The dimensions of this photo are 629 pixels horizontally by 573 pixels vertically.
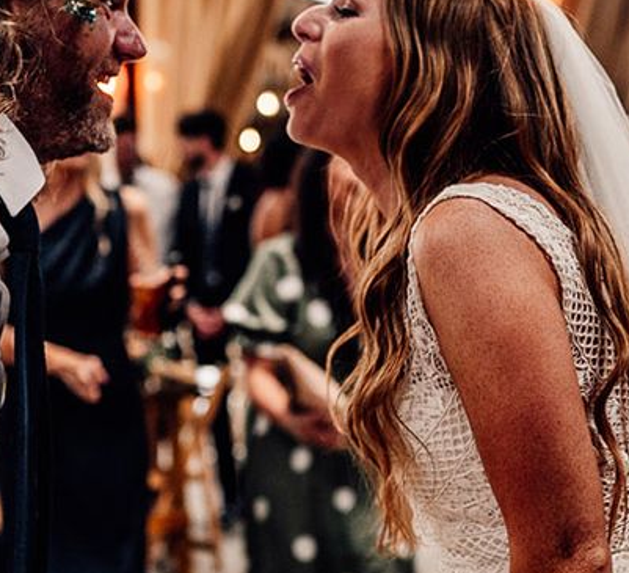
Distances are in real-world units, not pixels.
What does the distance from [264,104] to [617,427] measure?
7530mm

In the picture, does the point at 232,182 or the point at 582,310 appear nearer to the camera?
the point at 582,310

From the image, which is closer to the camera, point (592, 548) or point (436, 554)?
point (592, 548)

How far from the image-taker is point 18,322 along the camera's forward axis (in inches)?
42.4

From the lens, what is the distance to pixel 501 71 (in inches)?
45.8

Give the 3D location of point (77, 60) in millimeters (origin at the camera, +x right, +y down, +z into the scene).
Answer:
(-228, -217, 1113)

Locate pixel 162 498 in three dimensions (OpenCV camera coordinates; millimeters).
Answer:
(-663, 924, 4846)

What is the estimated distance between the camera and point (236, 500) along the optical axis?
18.1 feet

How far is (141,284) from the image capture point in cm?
305

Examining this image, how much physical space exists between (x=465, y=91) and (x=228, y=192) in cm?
396

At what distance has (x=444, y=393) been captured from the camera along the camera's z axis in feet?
3.52

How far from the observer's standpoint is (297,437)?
9.25ft

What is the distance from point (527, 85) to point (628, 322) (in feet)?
0.88

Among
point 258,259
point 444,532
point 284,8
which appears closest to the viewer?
point 444,532

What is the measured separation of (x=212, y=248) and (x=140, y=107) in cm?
148

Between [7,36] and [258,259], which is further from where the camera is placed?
[258,259]

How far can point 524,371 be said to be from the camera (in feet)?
3.10

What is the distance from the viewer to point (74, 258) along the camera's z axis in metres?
2.74

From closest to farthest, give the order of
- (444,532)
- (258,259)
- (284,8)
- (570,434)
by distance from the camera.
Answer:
(570,434) < (444,532) < (258,259) < (284,8)

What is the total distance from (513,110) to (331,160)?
1.36m

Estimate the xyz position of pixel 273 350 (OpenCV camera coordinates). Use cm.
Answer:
(-10, 16, 279)

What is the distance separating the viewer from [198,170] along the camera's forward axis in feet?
17.4

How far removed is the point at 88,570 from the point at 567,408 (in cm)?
210
